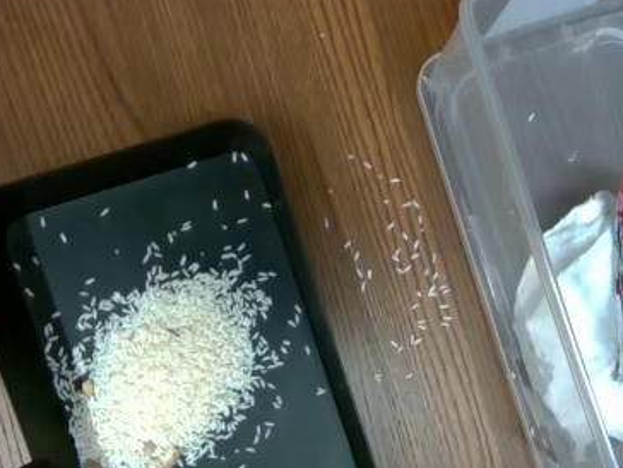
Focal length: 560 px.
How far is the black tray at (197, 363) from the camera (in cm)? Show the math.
Real span ≈ 19.3 cm
Endpoints: (20, 422), (326, 322)
Span in the image = √((326 - 20)² + (422 - 322)²) = 322 px
Distance = focal length × real span / span in the image = 560 × 19.3 / 322 = 33.6 cm
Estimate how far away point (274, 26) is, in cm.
36.4
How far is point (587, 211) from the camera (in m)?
0.345
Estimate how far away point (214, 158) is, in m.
0.358
